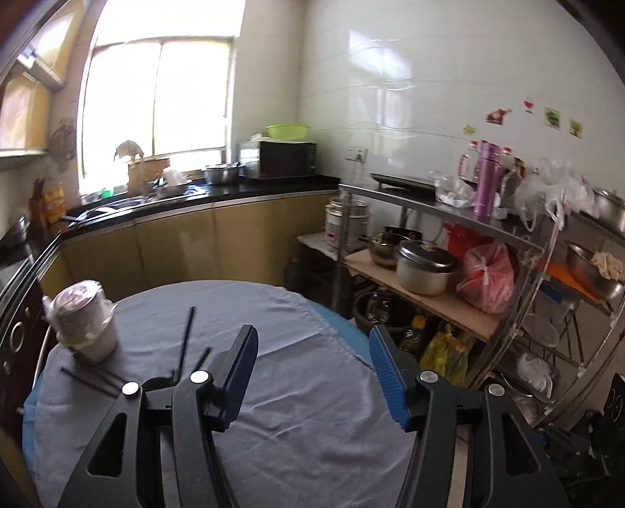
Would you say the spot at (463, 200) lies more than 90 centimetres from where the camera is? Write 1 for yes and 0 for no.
0
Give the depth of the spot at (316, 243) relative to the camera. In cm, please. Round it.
139 centimetres
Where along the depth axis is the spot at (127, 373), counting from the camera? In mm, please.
356 millimetres
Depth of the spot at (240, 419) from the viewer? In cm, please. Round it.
33 centimetres
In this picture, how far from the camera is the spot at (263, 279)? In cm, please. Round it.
151 centimetres
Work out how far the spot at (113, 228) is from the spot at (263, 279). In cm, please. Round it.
95 centimetres
